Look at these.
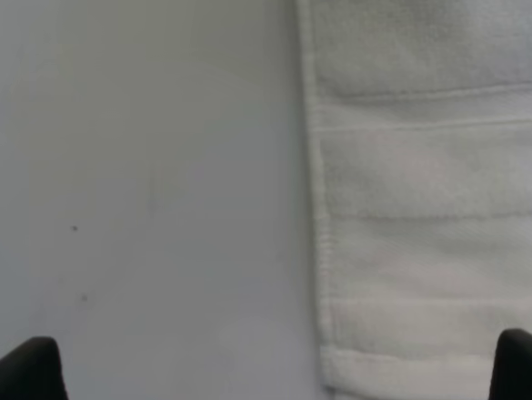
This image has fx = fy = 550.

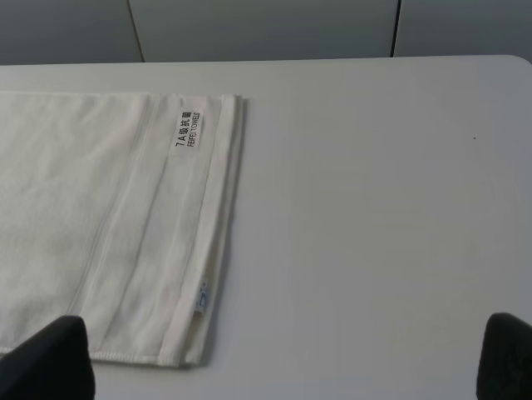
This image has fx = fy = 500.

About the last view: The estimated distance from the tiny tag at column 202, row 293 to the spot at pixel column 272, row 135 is 7.9 inches.
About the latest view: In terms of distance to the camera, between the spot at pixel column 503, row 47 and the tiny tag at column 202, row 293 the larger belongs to the spot at pixel column 503, row 47.
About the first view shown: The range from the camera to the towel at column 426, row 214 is 7.1 inches.
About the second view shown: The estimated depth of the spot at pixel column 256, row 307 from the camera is 16.1 inches.
